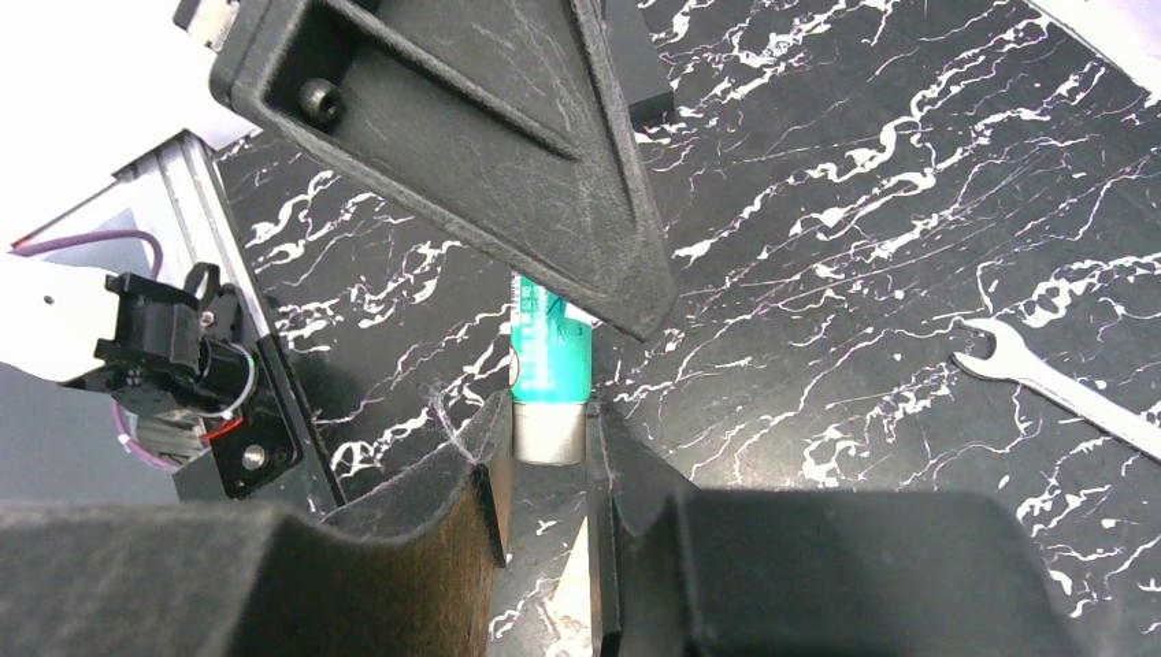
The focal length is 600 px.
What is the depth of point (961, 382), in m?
0.411
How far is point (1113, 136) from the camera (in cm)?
44.8
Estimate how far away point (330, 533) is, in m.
0.041
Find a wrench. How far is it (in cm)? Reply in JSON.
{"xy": [1013, 363], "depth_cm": 40.3}
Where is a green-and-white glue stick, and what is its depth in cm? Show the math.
Position in the image: (549, 370)
Edge pixels: (509, 369), (590, 369)
Span in the image = 590 − 509 = 81 px
True span ≈ 1.9 cm
Depth = focal length × true span / span in the image = 600 × 1.9 / 81 = 14.1 cm
